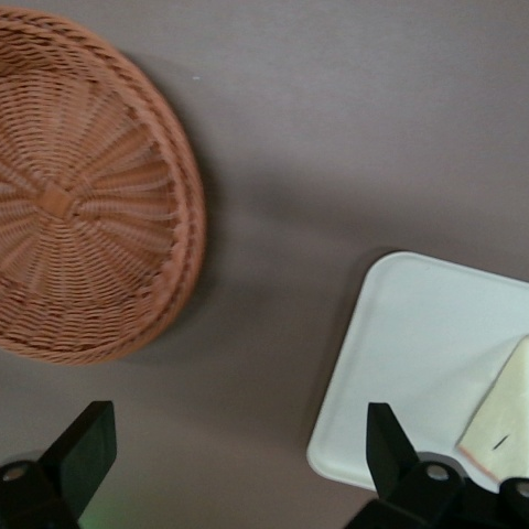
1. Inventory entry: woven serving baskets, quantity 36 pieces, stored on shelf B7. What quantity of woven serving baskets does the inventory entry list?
The entry lists 36 pieces.
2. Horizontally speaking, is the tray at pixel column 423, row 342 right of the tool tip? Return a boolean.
True
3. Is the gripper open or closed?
It is open.
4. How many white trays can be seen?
There is one white tray.
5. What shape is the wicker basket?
The wicker basket is round.
